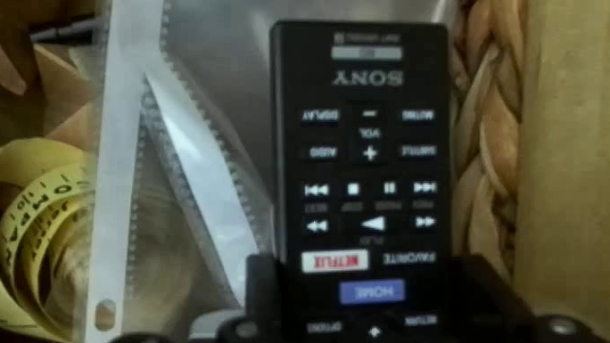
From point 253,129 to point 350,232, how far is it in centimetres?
4.1

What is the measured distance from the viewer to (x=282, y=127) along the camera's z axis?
153 millimetres

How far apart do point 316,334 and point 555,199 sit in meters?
0.072

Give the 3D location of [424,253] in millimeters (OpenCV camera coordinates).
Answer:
(28, 20, 160)

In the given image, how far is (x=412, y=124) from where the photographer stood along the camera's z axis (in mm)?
162

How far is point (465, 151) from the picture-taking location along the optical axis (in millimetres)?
209

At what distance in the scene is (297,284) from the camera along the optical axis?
0.498 feet

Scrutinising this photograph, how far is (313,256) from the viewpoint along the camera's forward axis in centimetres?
15.3

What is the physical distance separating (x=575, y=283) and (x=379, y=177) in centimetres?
5.5

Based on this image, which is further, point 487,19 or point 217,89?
point 487,19

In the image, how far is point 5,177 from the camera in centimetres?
18.0

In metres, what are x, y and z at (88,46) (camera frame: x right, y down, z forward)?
(-0.069, -0.040, 0.207)

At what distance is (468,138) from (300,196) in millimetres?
77

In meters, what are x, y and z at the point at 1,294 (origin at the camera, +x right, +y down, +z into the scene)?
(-0.083, 0.034, 0.172)

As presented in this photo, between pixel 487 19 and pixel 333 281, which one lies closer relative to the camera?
pixel 333 281

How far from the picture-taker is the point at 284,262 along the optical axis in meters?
0.152

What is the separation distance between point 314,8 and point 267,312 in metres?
0.089

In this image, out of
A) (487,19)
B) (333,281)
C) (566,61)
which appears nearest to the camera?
(333,281)

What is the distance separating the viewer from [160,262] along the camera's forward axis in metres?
0.170

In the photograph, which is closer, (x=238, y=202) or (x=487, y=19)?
(x=238, y=202)

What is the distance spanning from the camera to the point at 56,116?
0.688 feet

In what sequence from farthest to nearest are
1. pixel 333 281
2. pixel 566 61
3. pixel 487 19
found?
1. pixel 487 19
2. pixel 566 61
3. pixel 333 281

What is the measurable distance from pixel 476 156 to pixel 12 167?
5.41 inches
